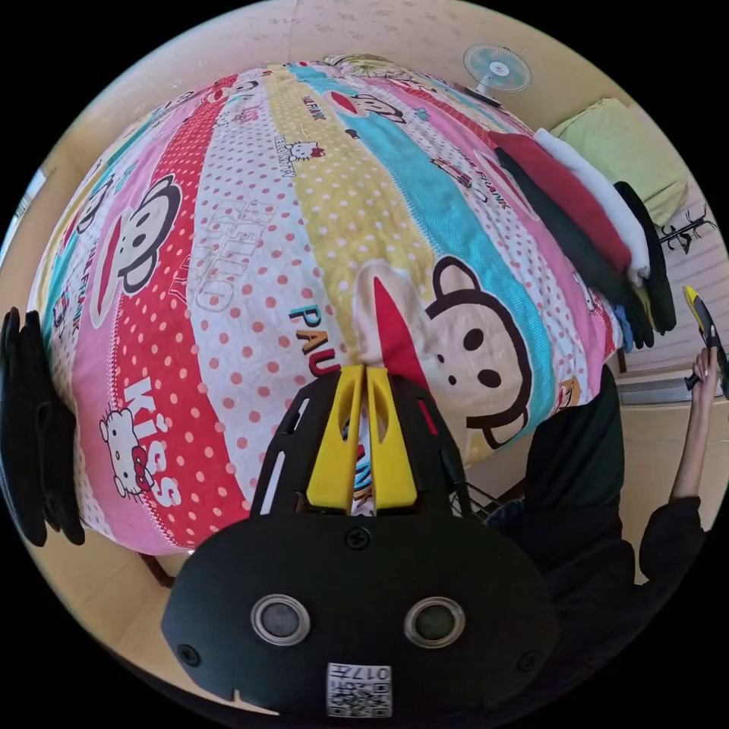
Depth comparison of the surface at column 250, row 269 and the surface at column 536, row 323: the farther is the surface at column 536, row 323.
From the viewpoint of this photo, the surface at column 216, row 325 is 0.185 metres away.
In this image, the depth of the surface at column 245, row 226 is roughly 0.205 metres.
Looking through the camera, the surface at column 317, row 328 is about 0.202 metres away.
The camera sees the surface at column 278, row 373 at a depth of 0.190 metres.
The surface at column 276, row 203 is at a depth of 0.217 metres.
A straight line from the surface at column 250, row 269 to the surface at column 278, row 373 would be 0.124 metres long.
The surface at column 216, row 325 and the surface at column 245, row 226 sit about 0.135 metres from each other.
